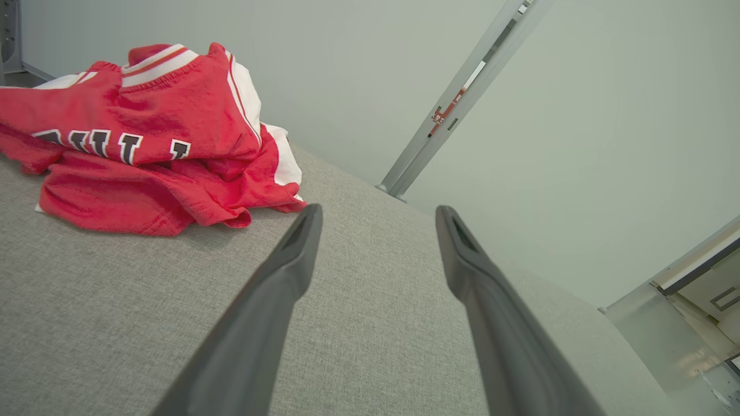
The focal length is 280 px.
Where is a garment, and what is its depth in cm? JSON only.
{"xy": [150, 140], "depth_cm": 20.3}
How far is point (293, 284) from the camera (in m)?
0.079
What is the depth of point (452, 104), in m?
0.688
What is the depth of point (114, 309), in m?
0.168
